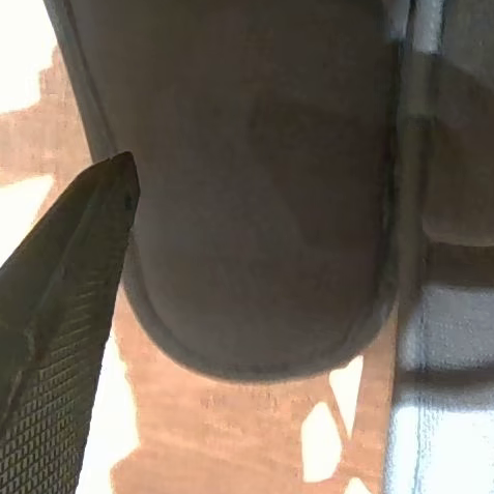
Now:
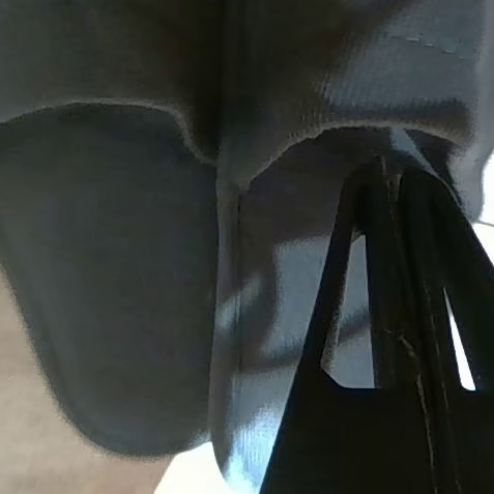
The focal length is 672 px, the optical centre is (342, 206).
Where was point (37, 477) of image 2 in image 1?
[233, 404]
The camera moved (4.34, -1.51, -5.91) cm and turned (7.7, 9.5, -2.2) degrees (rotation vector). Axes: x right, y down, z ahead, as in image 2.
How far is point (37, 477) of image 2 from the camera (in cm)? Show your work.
In image 1: (233, 404)
Lens distortion: small
Without the rotation = (233, 404) rotated by (-7.7, -9.5, 2.2) degrees = (95, 511)
Disparity in x = 95 − 37 = 58 px
Pixels from centre = 95 − 342 = -247 px
Depth = (focal length × move right − pixels from centre × move ahead) ÷ disparity = (672 × 4.34 − (-247) × (-5.91)) ÷ 58 = (2916.48 − 1459.77) ÷ 58 = 1456.71 ÷ 58 = 25.1 cm
